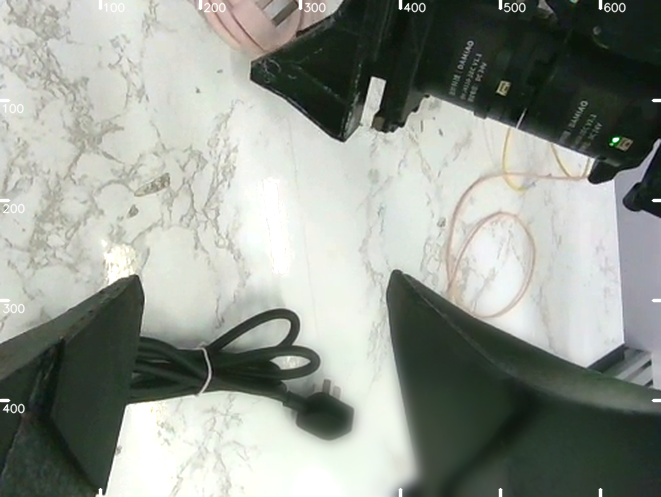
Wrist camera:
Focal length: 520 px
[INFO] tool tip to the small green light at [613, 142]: 190 mm
